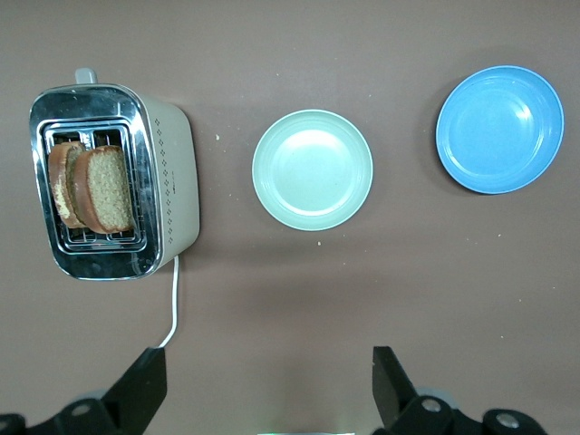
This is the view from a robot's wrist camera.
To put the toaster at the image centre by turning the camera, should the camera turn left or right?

Left

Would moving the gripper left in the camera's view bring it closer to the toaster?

Yes

